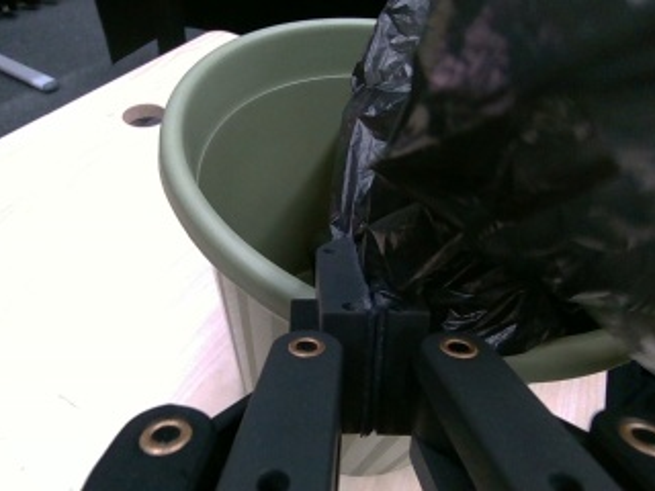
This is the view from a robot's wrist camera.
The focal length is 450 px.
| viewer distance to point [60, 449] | 26.3 cm |
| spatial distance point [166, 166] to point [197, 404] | 19.6 cm |
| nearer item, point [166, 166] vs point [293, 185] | Point [166, 166] |
